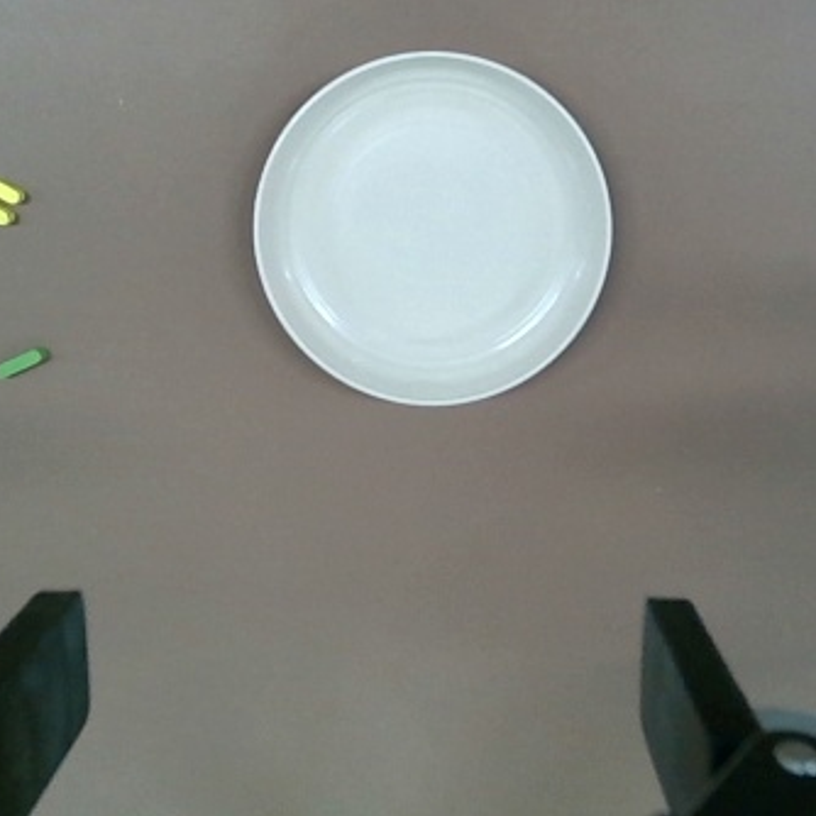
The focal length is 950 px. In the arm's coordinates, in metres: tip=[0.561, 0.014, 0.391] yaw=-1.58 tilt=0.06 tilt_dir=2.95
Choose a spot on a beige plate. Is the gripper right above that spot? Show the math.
Beige plate: at (431, 225)
Spot straight below the gripper: (417, 262)
Gap right in the picture ≈ 0.009 m
Gap up in the picture ≈ 0.021 m
Picture right, in the arm's axes = (cos(yaw), sin(yaw)) = (cos(-1.58), sin(-1.58)) = (-0.009, -1.000)
Picture up, in the arm's axes = (-sin(yaw), cos(yaw)) = (1.000, -0.009)
Move = gap right · picture right + gap up · picture up = 0.009 · (-0.009, -1.000) + 0.021 · (1.000, -0.009) = (0.021, -0.009) m
Target = tip + move = (0.561, 0.014) + (0.021, -0.009) = (0.582, 0.005) m
Distance to move = √(0.021² + (-0.009)²) = 0.023 m
Lined up (within 0.02 m)? 0.023 ≥ 0.02, so no
